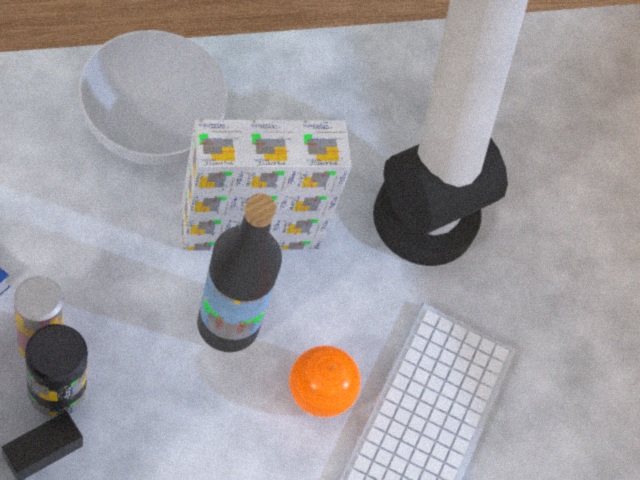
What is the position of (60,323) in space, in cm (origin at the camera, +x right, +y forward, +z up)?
(-28.7, 148.6, -9.2)

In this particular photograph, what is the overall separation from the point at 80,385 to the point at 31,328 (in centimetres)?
8.3

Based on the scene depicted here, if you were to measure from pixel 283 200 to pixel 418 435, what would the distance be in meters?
0.318

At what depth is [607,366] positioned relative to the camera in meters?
1.680

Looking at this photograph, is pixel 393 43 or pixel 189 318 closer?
pixel 189 318

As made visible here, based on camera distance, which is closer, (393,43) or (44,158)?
(44,158)

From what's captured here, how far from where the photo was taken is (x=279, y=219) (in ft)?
5.250

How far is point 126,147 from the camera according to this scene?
169.4cm

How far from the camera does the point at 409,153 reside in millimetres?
1597

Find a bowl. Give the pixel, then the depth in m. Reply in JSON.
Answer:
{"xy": [150, 95], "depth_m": 1.737}

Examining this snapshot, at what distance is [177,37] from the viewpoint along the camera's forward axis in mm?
1697

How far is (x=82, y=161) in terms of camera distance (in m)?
1.684

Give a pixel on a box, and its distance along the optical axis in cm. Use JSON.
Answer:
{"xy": [42, 446], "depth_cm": 147.7}

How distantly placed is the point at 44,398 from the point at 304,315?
13.27 inches

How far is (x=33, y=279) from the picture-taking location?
1.458m

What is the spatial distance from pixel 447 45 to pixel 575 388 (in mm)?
489

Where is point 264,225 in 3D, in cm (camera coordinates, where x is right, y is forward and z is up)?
(-5.6, 136.2, 1.5)

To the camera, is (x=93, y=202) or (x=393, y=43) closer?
(x=93, y=202)

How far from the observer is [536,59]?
1.876m
